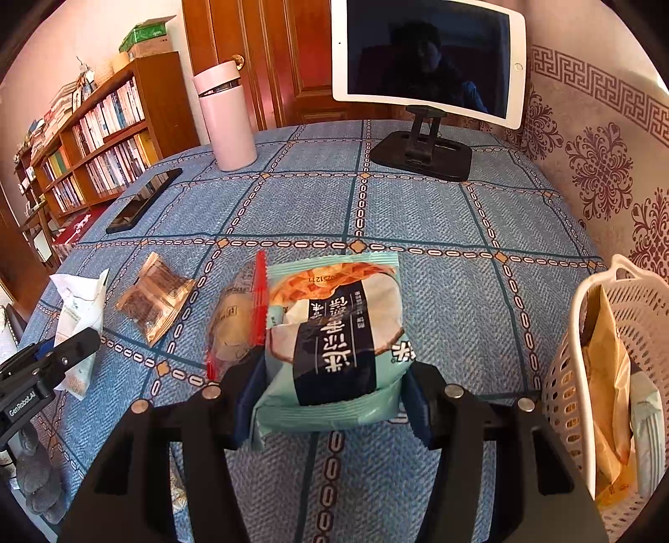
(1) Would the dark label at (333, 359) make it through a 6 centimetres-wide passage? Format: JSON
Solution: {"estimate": true}
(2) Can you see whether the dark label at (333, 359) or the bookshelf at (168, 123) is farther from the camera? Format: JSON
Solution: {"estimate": "bookshelf"}
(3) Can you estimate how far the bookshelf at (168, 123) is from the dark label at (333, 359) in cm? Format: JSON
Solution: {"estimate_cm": 105.4}
